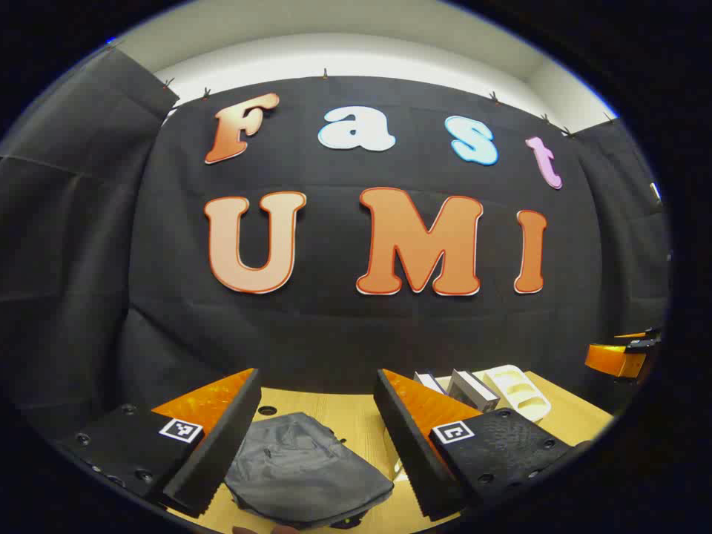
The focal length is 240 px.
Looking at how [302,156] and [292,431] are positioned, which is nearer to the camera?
[292,431]

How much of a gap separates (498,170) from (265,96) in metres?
0.835

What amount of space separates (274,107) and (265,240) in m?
0.543

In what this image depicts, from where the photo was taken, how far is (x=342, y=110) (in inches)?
22.73

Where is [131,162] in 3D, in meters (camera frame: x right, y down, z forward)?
(-0.790, -0.459, 0.486)

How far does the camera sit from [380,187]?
602mm

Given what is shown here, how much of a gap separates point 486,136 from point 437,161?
0.259m

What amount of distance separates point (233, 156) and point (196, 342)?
0.703m

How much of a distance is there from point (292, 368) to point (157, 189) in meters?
0.837

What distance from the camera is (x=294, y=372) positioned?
672mm

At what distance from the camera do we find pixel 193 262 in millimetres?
588

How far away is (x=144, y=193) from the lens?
0.543m

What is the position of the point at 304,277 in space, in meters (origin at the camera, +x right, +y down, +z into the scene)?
(-0.141, 0.034, 0.637)

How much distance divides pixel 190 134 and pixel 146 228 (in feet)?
1.391

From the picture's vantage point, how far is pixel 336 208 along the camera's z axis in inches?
24.30

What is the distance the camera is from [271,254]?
620mm

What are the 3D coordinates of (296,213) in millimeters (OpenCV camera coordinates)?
(-159, -166, 618)

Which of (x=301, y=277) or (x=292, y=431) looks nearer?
(x=292, y=431)

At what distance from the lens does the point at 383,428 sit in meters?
0.504

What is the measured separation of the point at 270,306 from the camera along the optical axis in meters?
0.638

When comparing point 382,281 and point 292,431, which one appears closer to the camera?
point 292,431
